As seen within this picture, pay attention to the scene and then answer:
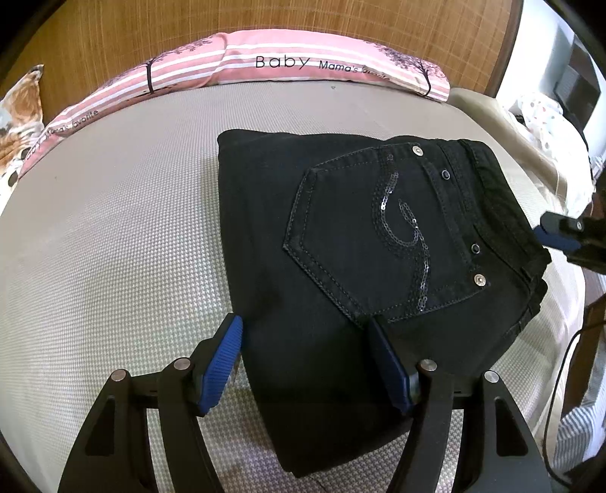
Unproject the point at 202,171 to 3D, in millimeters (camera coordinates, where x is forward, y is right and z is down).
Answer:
(195, -95, -78)

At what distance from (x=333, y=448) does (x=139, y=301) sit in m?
0.149

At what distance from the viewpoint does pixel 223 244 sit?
0.139 m

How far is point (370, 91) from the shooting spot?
0.363m

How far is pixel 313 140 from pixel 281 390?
0.162 meters

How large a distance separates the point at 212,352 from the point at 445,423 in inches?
3.22

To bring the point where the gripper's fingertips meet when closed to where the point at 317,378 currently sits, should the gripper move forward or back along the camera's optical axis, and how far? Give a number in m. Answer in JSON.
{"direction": "back", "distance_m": 0.030}

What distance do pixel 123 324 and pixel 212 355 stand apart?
0.100 meters

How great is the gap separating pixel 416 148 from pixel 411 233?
0.076 m

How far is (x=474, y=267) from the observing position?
130 millimetres

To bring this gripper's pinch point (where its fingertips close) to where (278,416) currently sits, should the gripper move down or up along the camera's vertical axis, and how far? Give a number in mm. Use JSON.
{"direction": "down", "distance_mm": 44}

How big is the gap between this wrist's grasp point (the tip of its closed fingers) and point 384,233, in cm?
6.8

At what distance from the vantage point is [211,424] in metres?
0.099

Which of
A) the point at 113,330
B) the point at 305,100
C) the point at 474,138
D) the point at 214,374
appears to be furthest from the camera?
the point at 474,138

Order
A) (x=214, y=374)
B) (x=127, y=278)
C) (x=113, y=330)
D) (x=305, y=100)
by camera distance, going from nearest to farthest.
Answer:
1. (x=214, y=374)
2. (x=113, y=330)
3. (x=127, y=278)
4. (x=305, y=100)

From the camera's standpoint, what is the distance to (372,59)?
0.331 m

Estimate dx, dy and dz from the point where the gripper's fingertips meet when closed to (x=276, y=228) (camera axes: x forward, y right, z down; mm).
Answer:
(1, -15, -49)

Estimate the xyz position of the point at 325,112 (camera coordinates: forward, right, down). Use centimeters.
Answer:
(27.9, 2.9, -19.5)

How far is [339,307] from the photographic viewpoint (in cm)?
11.6

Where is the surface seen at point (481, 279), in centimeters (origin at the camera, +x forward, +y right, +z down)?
(12.6, 12.3, 1.8)

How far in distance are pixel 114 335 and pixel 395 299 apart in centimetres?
18.4

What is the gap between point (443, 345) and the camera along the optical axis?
0.109m

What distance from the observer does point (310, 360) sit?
104 mm

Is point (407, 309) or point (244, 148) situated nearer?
point (407, 309)

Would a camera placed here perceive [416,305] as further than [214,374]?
Yes

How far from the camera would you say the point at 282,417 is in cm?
9.2

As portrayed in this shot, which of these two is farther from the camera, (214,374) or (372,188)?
(372,188)
